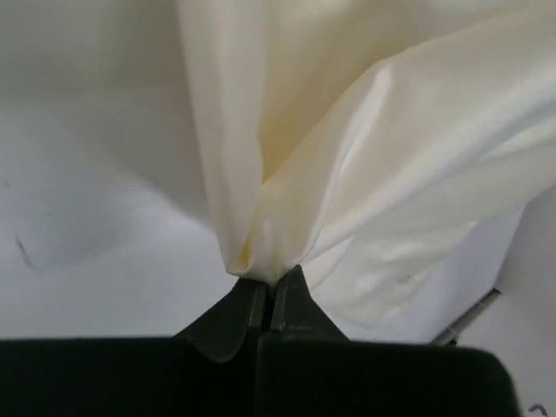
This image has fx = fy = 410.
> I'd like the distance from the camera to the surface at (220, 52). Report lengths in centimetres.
19.1 centimetres
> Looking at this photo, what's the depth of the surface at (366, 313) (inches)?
16.1 inches
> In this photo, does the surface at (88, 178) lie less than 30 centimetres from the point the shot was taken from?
yes
